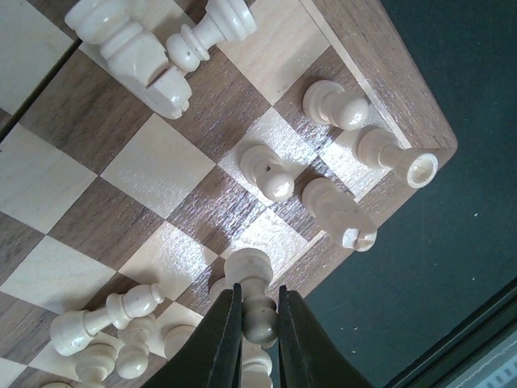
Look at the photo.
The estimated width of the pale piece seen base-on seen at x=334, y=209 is 1.6 centimetres.
